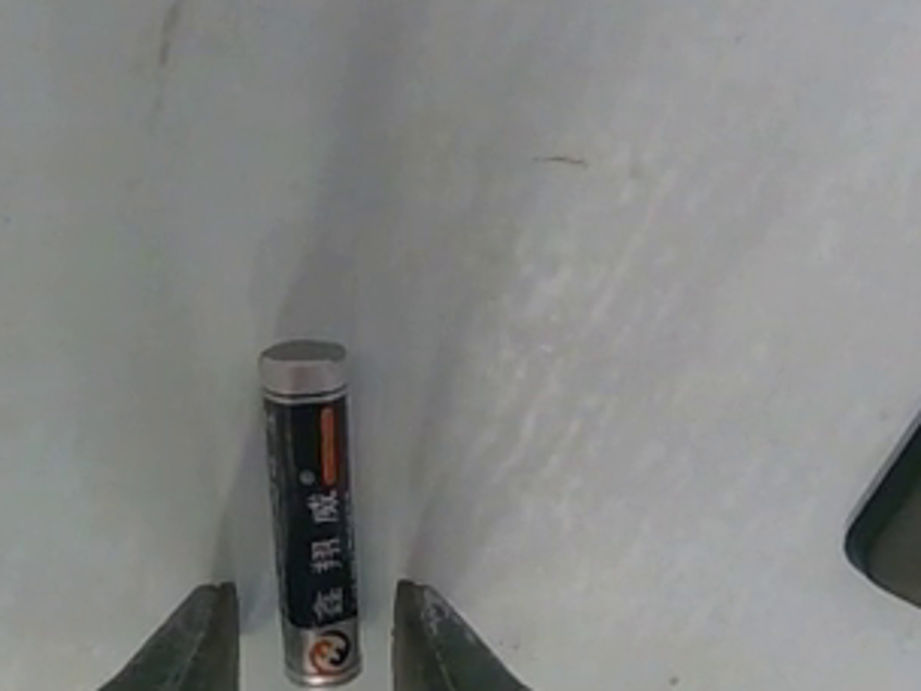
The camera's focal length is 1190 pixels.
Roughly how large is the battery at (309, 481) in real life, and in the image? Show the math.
Real span ≈ 4.4 cm
Edge pixels: (302, 340), (320, 685)
Apparent span = √((320 - 302)² + (685 - 340)²) = 345 px
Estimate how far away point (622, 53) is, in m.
0.132
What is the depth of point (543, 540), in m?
0.155
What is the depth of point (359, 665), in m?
0.153
